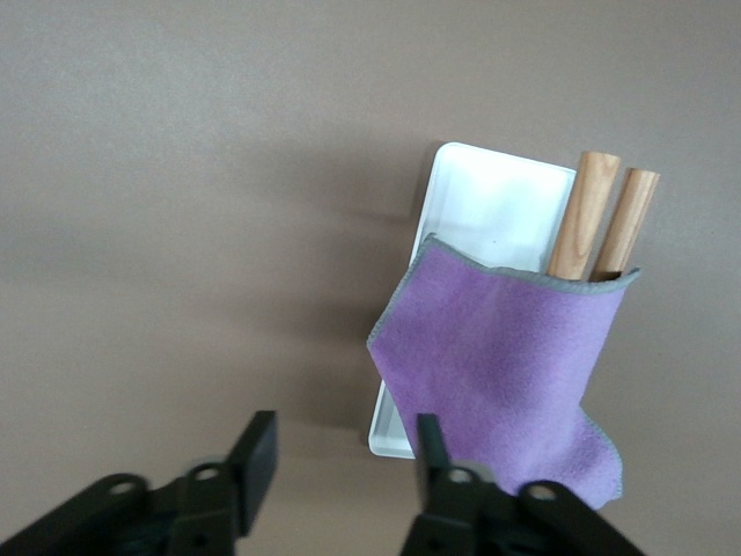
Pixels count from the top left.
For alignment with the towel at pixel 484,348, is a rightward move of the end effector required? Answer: yes
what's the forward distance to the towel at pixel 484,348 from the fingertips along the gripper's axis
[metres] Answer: 0.07 m
